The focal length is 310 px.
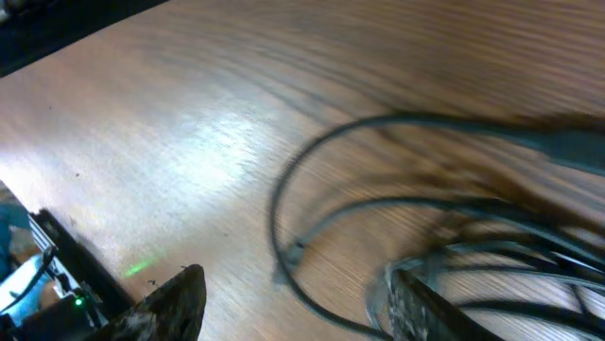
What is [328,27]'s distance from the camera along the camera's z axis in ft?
0.448

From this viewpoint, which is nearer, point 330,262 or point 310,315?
point 330,262

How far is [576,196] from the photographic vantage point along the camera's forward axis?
0.103m

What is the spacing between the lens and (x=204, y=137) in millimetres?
209

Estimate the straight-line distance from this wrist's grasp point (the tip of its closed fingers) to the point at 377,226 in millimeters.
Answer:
68

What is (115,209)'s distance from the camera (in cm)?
33.0

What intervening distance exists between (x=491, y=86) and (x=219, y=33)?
140 mm

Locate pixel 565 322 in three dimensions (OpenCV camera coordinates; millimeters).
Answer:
(100, 58, 115)

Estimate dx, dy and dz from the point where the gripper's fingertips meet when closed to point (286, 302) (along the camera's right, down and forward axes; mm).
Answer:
(-9, 55, 112)

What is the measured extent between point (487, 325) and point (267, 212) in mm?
125

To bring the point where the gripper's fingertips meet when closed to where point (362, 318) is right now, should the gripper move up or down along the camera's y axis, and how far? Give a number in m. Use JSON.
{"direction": "down", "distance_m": 0.049}

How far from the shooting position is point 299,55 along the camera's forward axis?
149mm

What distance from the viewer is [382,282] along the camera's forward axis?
158 millimetres

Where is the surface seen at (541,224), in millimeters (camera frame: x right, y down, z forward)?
(88, 20, 110)

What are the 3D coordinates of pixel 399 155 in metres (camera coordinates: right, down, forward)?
(0.044, -0.006, 0.134)

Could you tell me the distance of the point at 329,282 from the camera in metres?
0.179

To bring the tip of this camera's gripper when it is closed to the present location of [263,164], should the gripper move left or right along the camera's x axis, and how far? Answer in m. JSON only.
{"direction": "left", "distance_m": 0.022}

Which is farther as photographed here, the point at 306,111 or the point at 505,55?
the point at 306,111

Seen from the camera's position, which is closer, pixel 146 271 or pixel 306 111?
pixel 306 111

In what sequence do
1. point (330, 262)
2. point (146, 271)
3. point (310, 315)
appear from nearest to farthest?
1. point (330, 262)
2. point (310, 315)
3. point (146, 271)

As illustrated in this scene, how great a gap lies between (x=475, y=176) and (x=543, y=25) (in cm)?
5.4

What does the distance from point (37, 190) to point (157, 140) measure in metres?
0.404

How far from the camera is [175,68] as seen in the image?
8.11 inches

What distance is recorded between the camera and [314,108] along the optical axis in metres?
0.152

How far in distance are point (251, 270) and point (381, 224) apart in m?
0.112

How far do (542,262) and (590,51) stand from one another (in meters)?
0.074

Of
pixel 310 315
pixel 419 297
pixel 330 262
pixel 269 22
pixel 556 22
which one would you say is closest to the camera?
pixel 419 297
